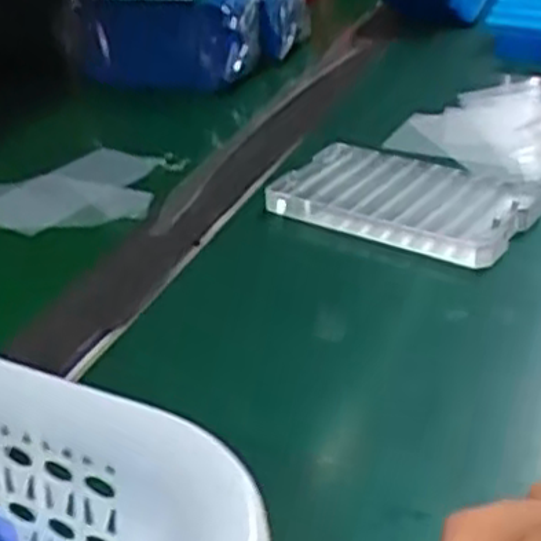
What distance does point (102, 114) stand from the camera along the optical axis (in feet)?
2.220

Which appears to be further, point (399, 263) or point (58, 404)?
point (399, 263)

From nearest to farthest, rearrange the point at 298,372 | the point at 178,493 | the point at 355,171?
1. the point at 178,493
2. the point at 298,372
3. the point at 355,171

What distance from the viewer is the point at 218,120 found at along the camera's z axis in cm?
63.4

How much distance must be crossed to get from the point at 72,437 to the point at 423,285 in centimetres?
22.5

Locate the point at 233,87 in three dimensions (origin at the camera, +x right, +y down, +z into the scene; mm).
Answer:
(-26, -124, 633)

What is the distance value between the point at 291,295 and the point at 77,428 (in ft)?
0.716

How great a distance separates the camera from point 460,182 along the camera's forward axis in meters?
0.462

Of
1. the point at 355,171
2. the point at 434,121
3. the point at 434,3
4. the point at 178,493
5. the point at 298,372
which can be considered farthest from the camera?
the point at 434,3

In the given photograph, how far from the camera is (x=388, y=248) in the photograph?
43.0 cm

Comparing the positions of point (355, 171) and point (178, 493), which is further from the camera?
point (355, 171)

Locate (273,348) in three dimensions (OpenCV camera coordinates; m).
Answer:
(0.001, 0.036, 0.416)

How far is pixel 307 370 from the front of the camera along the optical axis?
403mm

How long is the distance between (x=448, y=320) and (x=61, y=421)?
0.673ft

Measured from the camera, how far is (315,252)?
1.446 ft

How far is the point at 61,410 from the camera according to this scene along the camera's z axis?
0.217 metres

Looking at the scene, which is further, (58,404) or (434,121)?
(434,121)

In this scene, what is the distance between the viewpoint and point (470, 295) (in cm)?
39.8

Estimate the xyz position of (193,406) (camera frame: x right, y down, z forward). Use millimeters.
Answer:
(-36, 64, 422)

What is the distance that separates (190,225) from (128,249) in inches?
1.45

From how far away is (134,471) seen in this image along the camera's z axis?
0.207 metres

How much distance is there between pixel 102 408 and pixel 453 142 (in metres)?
0.359
